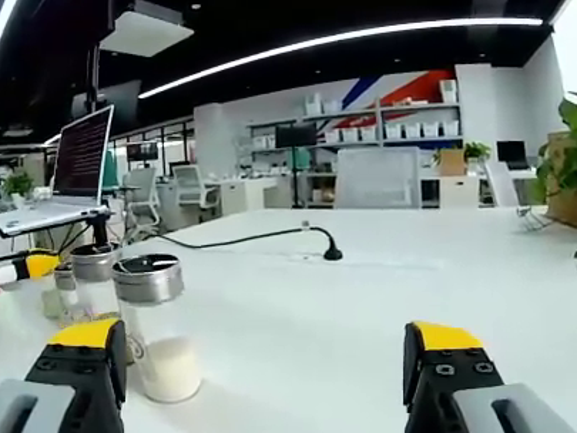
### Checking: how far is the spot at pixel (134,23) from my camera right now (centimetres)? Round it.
224 centimetres

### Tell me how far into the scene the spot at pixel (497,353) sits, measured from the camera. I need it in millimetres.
220 millimetres

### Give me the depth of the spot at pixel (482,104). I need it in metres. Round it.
3.90 metres

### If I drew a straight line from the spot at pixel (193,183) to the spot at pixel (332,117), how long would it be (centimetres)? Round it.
280 centimetres

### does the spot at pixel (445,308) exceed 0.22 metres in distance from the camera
yes

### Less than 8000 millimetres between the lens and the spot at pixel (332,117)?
yes

